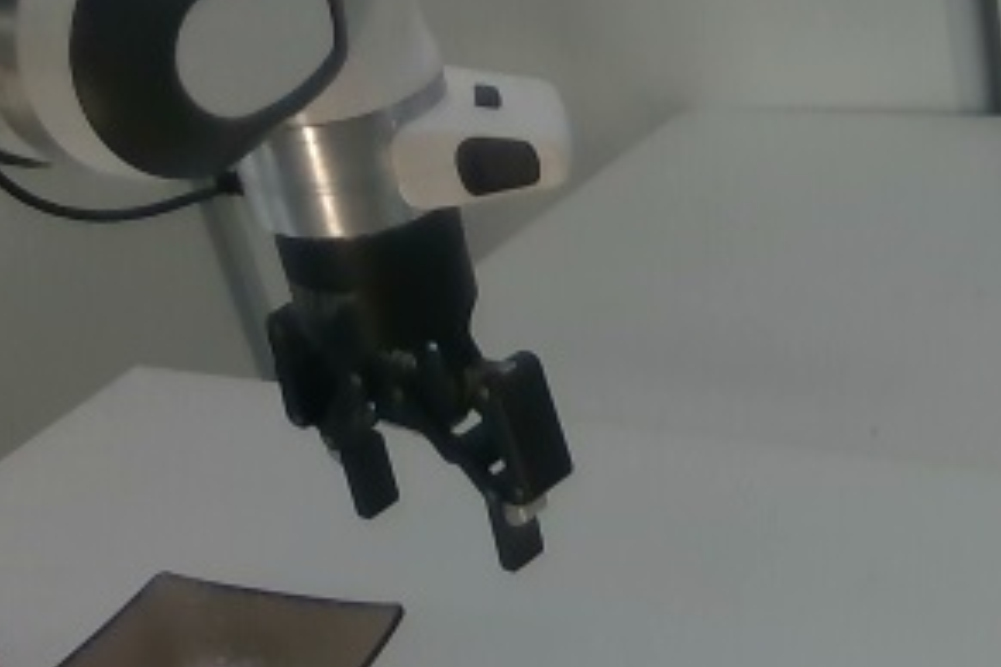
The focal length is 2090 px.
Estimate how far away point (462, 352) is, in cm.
87.2
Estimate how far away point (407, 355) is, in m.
0.873
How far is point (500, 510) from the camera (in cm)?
89.7
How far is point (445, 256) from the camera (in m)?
0.850
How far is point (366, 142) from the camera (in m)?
0.797
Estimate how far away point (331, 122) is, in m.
0.788
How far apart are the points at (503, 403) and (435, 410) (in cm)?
4.3
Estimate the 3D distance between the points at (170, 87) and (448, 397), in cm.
20.8
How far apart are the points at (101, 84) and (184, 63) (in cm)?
2.7
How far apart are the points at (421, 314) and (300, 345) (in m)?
0.100
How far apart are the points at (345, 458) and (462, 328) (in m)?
0.114
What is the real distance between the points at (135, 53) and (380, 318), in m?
0.177
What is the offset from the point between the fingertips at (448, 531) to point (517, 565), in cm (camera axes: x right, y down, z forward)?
3.6, 1.6, -3.2
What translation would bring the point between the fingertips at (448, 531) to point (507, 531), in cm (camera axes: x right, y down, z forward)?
3.3, 0.1, -4.3
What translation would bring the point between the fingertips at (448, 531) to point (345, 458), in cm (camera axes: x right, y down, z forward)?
-4.6, -3.3, -0.2
